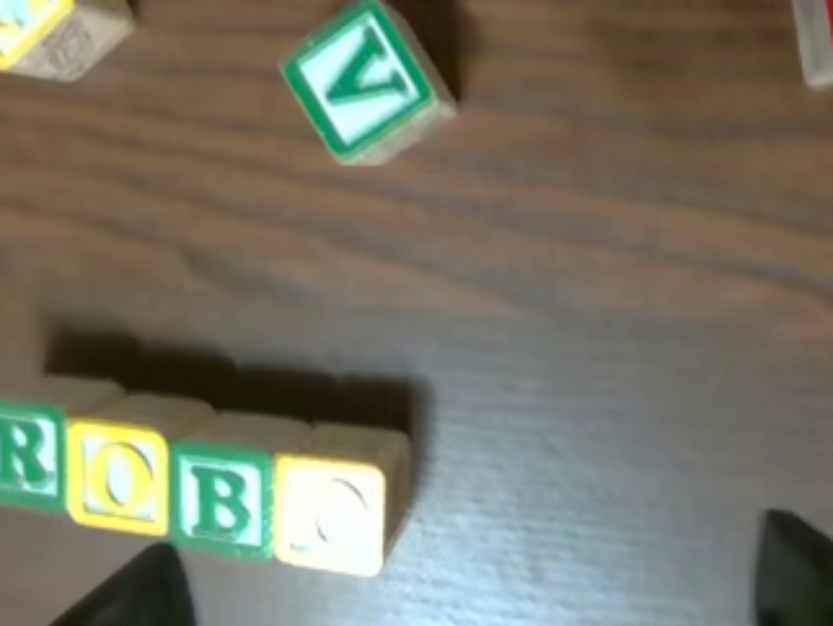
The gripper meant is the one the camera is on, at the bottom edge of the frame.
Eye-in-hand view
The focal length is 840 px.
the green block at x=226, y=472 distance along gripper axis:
112 millimetres.
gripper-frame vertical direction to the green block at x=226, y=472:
Down.
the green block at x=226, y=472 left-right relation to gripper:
Left.
